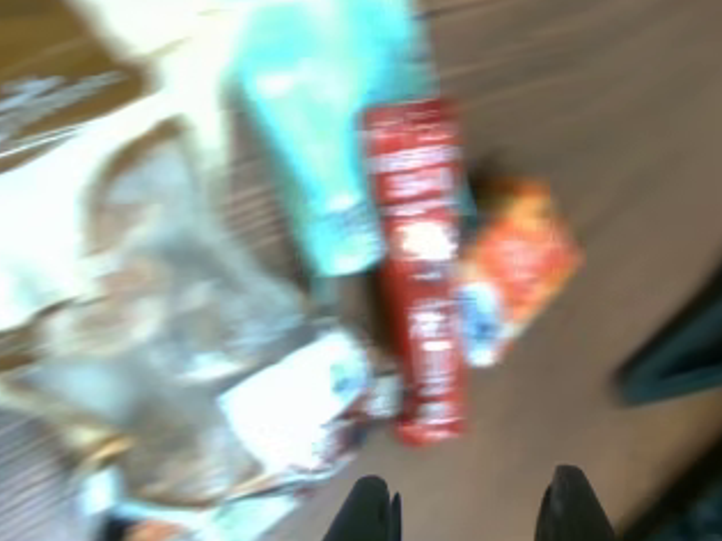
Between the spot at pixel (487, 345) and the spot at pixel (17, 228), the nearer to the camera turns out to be the spot at pixel (17, 228).
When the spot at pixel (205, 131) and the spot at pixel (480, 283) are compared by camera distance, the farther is the spot at pixel (480, 283).
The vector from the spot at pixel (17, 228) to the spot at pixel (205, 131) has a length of 6.4 cm.
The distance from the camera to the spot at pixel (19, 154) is 20.5 cm.
